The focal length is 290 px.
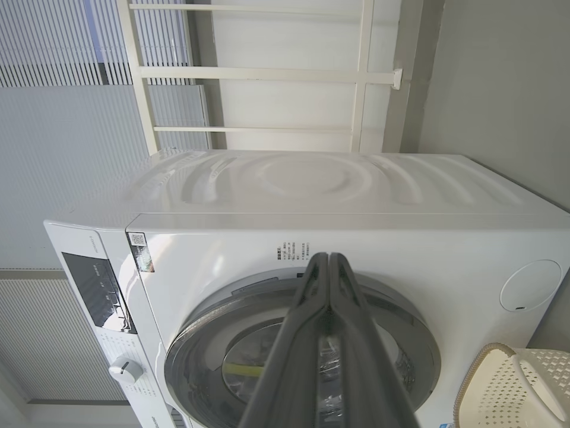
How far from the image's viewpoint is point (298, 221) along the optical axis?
40.6 centimetres

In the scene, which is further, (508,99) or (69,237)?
(508,99)

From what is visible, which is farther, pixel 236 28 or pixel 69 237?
pixel 236 28

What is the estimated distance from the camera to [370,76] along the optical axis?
1.03 metres

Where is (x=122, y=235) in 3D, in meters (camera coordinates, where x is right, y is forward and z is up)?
(-0.203, 0.389, -0.027)

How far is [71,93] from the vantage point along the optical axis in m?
1.14

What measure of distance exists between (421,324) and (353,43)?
0.97m

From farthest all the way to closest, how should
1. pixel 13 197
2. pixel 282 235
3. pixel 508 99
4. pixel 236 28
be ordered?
1. pixel 13 197
2. pixel 236 28
3. pixel 508 99
4. pixel 282 235

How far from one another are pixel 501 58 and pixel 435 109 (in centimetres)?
34.0

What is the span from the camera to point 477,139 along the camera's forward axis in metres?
0.69

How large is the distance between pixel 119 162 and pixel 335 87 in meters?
0.92

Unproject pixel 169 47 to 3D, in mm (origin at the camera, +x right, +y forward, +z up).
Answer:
(-388, 1014, 564)

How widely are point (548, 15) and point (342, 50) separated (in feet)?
2.17

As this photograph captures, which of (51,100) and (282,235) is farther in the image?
(51,100)

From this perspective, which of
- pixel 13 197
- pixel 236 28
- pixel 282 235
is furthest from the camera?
pixel 13 197

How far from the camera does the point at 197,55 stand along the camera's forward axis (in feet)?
3.42

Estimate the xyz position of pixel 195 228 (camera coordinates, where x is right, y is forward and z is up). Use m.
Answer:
(-0.117, 0.400, -0.019)

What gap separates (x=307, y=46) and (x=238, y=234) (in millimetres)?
884

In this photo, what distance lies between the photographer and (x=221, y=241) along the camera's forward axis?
15.91 inches

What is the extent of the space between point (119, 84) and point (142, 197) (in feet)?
2.90

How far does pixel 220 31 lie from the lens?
39.80 inches

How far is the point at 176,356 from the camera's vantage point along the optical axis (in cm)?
43.1

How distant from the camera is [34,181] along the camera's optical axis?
129.4 cm
